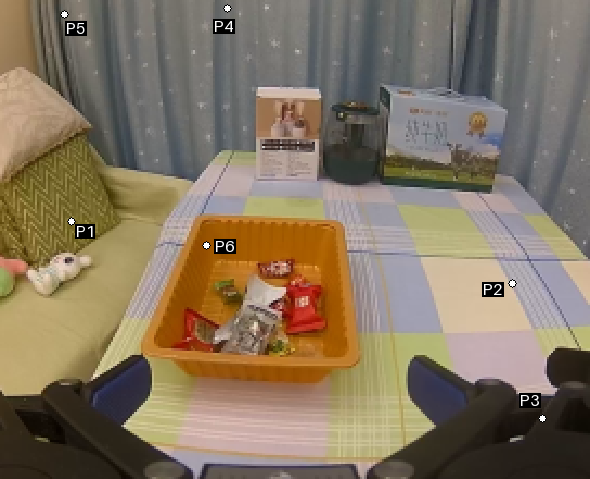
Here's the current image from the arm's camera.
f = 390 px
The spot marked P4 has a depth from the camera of 102.7 cm.
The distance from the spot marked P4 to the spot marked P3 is 123.8 cm.
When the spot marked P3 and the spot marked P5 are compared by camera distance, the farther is the spot marked P5.
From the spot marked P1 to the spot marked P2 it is 122.3 cm.
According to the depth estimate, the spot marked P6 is 56.1 cm from the camera.
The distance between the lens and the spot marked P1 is 113.0 cm.
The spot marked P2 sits 56.3 cm from the camera.
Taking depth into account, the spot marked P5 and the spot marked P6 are 130.6 cm apart.
